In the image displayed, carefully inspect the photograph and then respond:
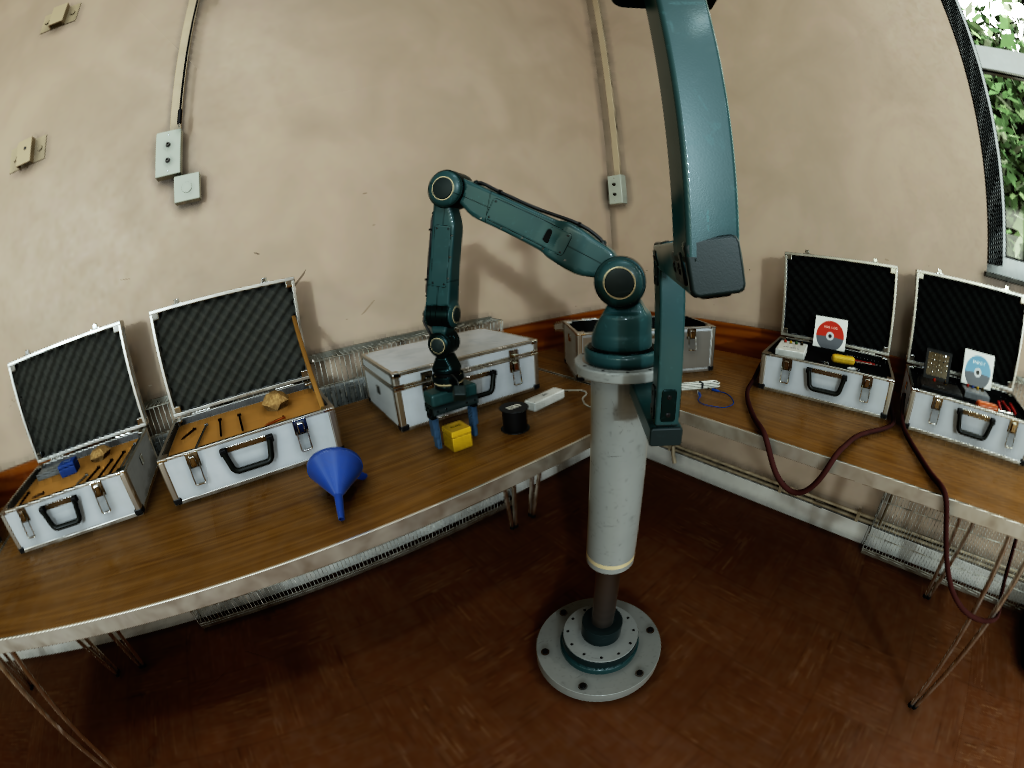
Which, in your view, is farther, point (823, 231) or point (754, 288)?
point (754, 288)

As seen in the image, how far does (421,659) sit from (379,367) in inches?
35.68

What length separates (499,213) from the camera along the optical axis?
662mm

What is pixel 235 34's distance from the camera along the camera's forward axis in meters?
0.691

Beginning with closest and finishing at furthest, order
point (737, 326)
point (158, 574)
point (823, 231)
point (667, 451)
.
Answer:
1. point (158, 574)
2. point (823, 231)
3. point (737, 326)
4. point (667, 451)

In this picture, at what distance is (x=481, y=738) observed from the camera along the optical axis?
0.740 metres

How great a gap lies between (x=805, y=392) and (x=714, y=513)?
2.683 ft

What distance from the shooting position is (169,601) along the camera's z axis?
393 mm

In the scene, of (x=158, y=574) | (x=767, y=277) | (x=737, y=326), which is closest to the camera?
(x=158, y=574)

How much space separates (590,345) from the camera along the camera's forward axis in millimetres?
709

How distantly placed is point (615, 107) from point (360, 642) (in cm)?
255.4

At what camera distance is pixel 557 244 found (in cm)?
64.2

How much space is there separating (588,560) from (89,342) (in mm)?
1474

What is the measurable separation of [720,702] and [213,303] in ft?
5.928

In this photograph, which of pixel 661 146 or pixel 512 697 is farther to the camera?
pixel 661 146

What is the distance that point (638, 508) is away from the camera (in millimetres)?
767

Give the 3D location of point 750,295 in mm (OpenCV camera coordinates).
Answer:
(994, -369, 1408)

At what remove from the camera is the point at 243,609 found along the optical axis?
110.8 cm

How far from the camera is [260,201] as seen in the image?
3.146ft

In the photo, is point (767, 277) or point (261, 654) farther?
point (767, 277)

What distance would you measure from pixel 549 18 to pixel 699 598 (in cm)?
261.7

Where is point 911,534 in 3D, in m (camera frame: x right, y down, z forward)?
(1.607, 0.605, 0.911)

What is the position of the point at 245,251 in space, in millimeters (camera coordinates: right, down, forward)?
(-820, -408, 973)
